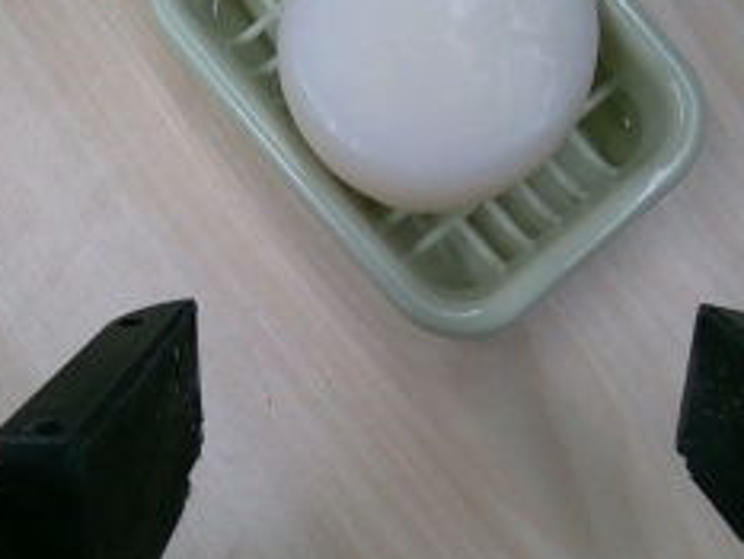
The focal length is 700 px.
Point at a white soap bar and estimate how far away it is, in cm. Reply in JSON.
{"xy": [435, 14], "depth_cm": 13.3}
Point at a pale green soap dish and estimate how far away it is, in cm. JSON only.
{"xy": [464, 266], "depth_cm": 17.4}
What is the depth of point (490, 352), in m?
0.187
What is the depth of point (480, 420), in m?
0.188
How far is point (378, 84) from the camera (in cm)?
13.5
